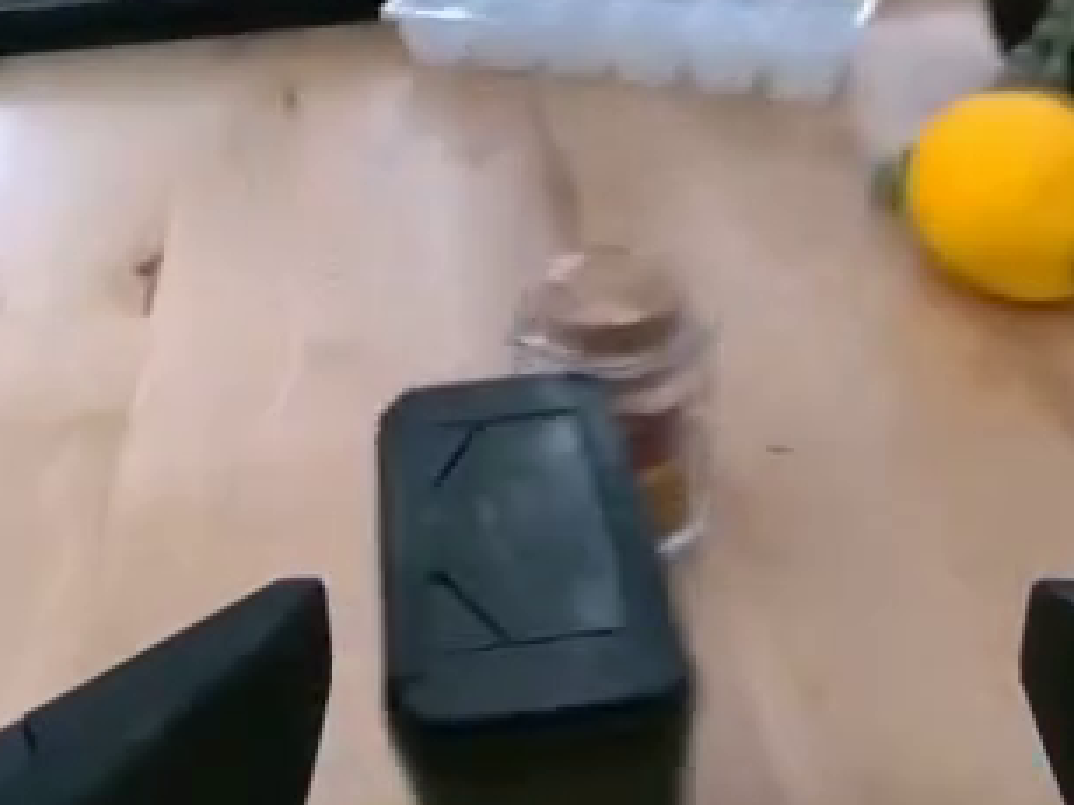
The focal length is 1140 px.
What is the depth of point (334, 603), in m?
0.23
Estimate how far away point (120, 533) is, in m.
0.25
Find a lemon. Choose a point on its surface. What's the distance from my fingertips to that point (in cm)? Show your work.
Where the fingertips would meet: at (688, 630), depth ≈ 10.9 cm
Lemon: at (1023, 194), depth ≈ 28.2 cm
Forward = object depth − fingertip depth = 28.2 − 10.9 = 17.3 cm
Right of the fingertips ≈ 10.1 cm
Down from the fingertips ≈ -7.9 cm
Total distance = √(forward² + right² + down²) = √(17.3² + 10.1² + (-7.9)²) = 21.5 cm
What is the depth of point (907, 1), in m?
0.50
